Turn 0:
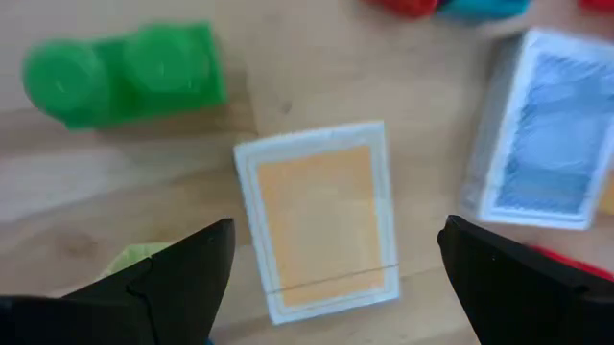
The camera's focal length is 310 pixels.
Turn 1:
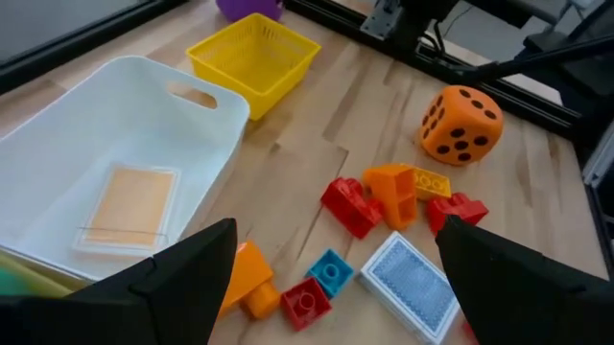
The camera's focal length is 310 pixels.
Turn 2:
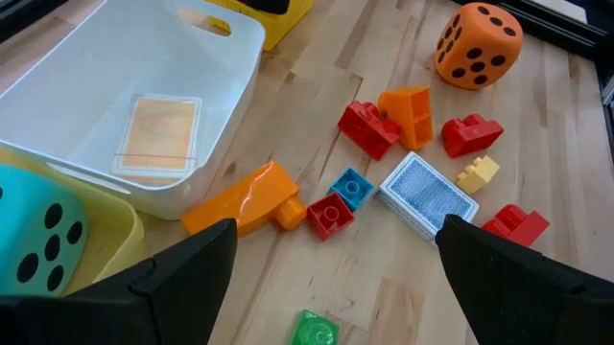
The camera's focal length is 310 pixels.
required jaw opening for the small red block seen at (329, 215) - 3.8 centimeters
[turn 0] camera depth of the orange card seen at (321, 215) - 14.2 centimeters
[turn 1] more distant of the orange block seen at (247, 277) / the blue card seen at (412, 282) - the blue card
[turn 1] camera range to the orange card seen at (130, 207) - 26.7 centimeters
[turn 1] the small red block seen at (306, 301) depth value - 26.4 centimeters
